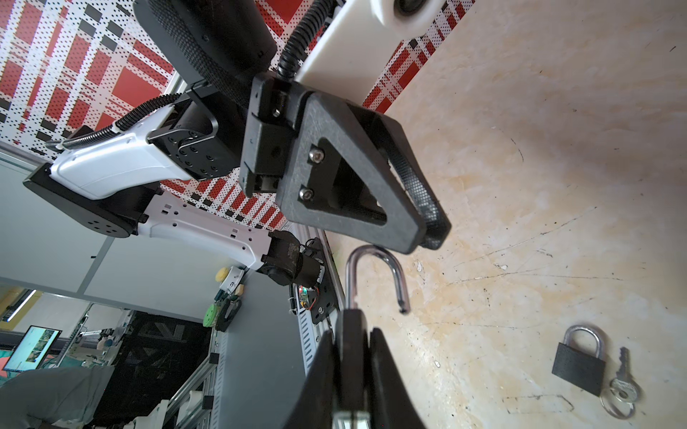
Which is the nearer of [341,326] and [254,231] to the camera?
[341,326]

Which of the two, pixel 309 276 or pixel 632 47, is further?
pixel 309 276

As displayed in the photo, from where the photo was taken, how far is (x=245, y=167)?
0.138m

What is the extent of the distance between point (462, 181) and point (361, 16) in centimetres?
33.8

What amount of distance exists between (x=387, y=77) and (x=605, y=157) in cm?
54.1

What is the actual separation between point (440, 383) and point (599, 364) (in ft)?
0.512

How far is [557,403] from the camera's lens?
0.223 meters

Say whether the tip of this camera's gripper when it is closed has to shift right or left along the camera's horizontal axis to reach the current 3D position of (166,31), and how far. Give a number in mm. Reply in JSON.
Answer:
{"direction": "left", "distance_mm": 115}

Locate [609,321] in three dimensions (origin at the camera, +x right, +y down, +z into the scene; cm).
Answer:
(24.2, 9.7, 22.2)

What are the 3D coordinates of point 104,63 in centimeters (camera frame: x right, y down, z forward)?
(-51.6, -28.9, 50.7)

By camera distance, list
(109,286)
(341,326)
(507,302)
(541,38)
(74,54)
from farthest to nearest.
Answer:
(109,286), (74,54), (541,38), (507,302), (341,326)

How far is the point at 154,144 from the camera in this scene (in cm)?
22.2

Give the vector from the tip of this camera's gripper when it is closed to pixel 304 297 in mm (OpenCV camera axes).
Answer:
(-97, 134, 448)

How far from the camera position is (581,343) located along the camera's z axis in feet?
0.749

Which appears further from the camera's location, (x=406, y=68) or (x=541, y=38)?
(x=406, y=68)

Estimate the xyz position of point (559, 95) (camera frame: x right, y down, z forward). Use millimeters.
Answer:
(302, -154, 343)

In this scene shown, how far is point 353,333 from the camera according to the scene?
85mm

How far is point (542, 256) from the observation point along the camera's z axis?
27.8 cm

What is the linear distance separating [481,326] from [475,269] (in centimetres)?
6.6

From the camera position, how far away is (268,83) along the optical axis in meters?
0.118

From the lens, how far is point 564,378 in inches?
8.59

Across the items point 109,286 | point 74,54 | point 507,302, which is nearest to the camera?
point 507,302

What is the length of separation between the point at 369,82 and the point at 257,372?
0.646m

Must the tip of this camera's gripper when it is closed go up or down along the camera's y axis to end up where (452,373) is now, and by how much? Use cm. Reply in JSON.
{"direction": "down", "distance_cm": 13.5}

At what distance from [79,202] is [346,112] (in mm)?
382

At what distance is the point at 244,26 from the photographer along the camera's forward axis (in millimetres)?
155

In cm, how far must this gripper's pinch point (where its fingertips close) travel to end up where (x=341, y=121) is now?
9.1
